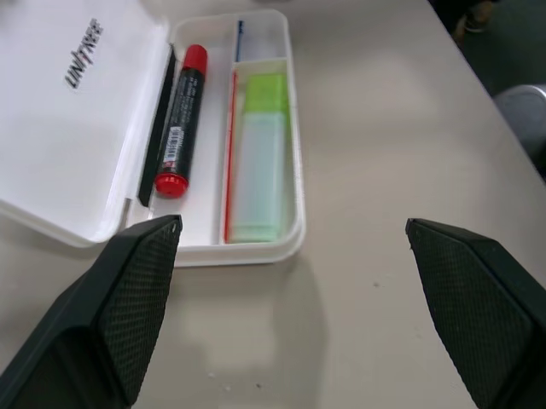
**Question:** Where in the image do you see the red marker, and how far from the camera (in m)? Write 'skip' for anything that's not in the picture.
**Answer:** (176, 120), 0.201 metres

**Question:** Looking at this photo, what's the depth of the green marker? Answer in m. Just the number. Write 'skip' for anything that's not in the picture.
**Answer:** 0.187

